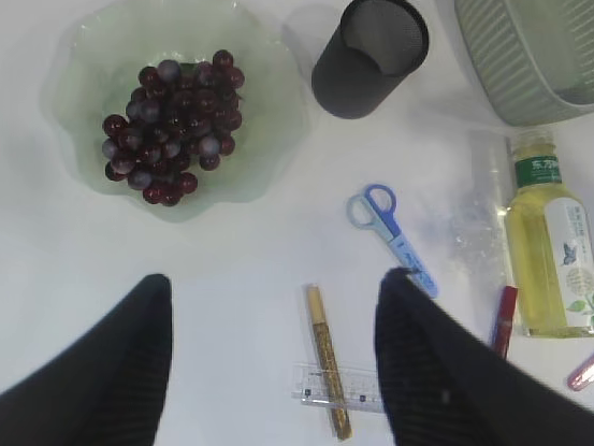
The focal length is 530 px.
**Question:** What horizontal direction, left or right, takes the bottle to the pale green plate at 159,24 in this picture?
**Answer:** left

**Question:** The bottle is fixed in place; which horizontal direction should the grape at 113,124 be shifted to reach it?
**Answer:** right

